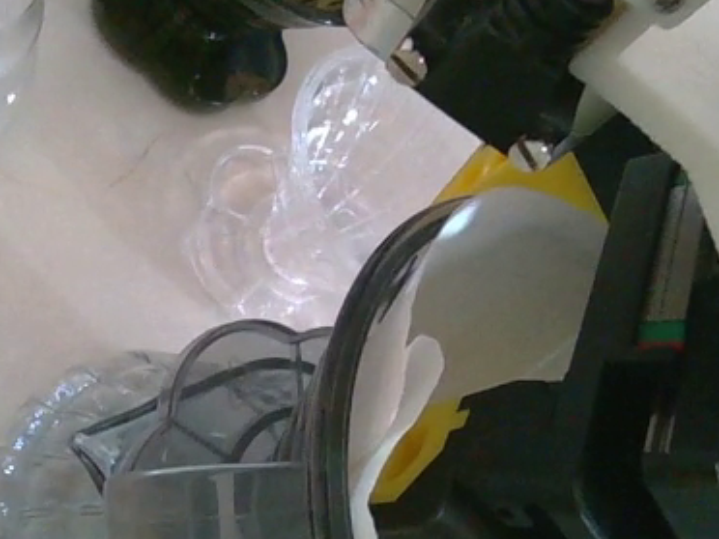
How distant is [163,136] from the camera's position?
30.8cm

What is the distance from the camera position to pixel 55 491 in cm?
19.7

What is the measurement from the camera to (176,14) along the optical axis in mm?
312

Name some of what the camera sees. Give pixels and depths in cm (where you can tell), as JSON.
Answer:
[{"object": "white coffee filter", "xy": [505, 298]}, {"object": "ribbed glass server", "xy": [41, 520]}, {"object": "smoked grey dripper", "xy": [246, 520], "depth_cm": 10.6}]

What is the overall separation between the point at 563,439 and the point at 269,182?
248 mm

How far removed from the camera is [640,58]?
0.10 metres

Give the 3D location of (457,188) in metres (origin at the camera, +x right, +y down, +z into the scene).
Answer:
(0.025, -0.021, 0.202)

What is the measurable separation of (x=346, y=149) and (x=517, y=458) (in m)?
0.22

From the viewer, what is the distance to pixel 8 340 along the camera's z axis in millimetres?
241

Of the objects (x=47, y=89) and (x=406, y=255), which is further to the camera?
(x=47, y=89)

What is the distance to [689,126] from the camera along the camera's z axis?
9.8cm

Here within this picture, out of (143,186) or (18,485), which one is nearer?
(18,485)

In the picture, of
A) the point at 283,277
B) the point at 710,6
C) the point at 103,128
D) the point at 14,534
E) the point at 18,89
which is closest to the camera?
the point at 710,6

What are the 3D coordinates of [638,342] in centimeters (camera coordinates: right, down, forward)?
(4.1, 1.1, 11.6)

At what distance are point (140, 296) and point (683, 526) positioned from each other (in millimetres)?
215

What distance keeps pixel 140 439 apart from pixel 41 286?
0.11m

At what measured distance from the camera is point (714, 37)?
103 mm

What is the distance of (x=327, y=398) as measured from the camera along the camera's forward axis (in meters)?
0.10
